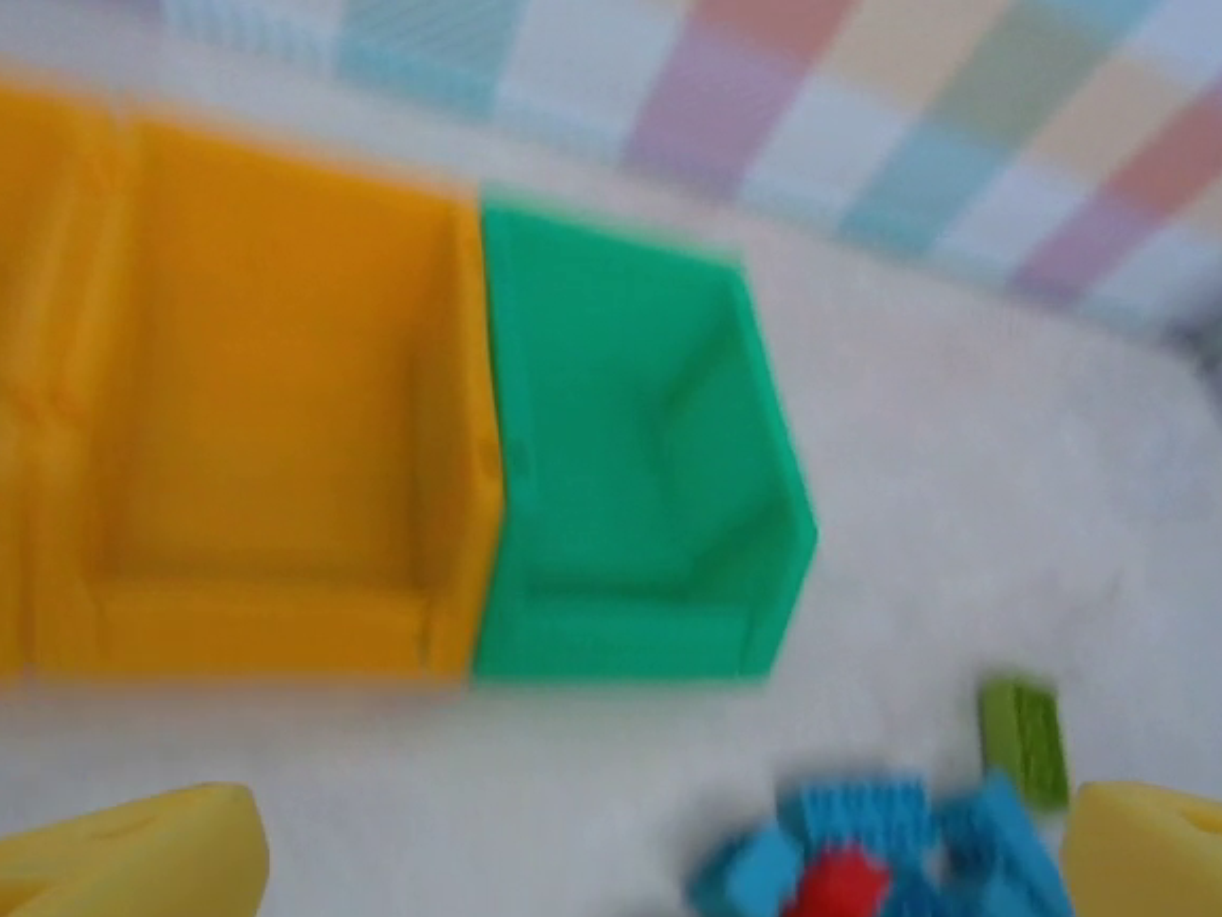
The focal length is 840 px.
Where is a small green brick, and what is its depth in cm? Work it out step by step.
Location: (1019, 716)
Endpoints: (1014, 673), (1030, 804)
Apparent size = sqrt((1030 - 1014)^2 + (804 - 673)^2) = 132 px
Real size: about 6.1 cm
Depth = focal length * real size / apparent size = 840 * 6.1 / 132 = 38.8 cm
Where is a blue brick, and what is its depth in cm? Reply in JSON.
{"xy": [741, 890], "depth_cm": 28.1}
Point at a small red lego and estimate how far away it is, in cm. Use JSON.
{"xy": [845, 886], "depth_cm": 29.0}
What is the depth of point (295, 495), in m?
0.308
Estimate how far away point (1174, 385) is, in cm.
70.7
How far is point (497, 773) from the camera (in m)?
0.296
